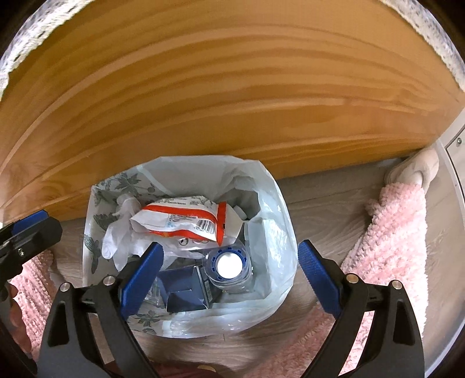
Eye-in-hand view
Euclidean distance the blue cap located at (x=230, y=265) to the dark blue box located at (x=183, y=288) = 7.6 centimeters.
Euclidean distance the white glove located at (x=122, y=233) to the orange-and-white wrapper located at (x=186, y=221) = 10.3 centimeters.
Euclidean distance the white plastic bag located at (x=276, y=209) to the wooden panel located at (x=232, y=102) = 11.2 centimeters.
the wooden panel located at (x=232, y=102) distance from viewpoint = 15.0 centimeters.
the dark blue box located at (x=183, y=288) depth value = 19.8 centimeters.
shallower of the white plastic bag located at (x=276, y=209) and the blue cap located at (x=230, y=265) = The white plastic bag.
